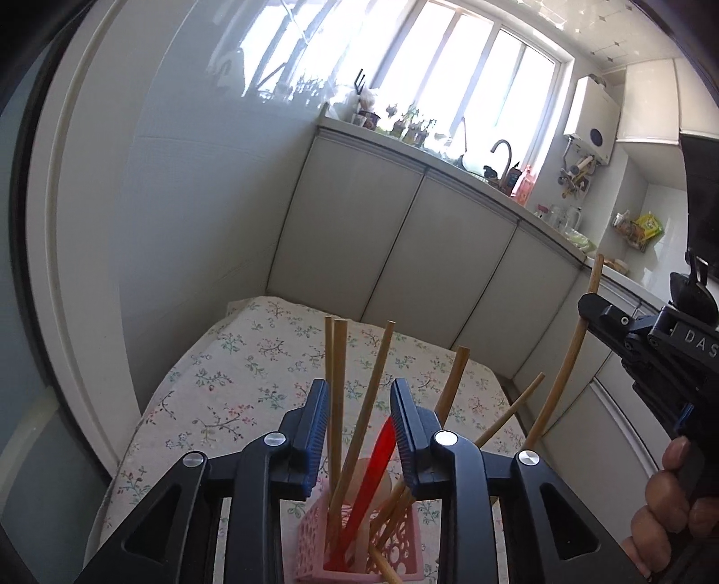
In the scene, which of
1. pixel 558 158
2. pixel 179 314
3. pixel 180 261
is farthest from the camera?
pixel 558 158

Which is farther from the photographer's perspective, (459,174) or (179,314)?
(459,174)

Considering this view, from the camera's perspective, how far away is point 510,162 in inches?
43.88

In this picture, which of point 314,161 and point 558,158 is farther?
point 558,158

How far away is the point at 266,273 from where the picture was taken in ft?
3.312

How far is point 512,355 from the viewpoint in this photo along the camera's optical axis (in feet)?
3.769

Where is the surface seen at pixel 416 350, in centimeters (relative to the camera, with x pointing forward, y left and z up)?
(58.6, -12.0, -7.5)

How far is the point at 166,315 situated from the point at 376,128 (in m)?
1.394

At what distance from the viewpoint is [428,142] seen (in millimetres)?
1294

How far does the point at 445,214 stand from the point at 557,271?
22.31 inches

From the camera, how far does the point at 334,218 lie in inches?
36.91

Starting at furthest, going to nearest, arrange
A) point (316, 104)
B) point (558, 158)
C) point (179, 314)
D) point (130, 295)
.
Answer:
point (558, 158)
point (316, 104)
point (179, 314)
point (130, 295)

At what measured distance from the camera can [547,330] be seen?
1.073 m

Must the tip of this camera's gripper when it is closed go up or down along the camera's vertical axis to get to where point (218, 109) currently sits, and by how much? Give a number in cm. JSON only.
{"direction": "up", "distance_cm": 35.8}

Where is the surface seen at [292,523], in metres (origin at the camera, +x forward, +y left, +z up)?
(0.211, 0.067, -0.205)

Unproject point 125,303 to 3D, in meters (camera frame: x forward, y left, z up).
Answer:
(0.290, 0.338, 0.018)

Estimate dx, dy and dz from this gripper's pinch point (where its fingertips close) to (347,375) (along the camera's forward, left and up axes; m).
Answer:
(0.321, 0.022, -0.065)

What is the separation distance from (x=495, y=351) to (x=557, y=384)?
1.125 m

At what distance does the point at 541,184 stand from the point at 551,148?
0.269 meters

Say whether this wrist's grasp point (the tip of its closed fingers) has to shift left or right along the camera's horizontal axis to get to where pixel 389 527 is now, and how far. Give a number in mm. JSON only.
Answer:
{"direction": "right", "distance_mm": 22}

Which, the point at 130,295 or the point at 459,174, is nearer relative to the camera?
the point at 130,295

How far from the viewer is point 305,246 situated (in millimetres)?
991

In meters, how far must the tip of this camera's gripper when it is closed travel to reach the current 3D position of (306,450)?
0.059

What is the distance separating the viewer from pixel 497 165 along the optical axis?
3.735 ft

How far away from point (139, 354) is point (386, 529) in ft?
1.485

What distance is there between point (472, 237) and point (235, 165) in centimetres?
81.9

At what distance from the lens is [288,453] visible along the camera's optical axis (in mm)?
74
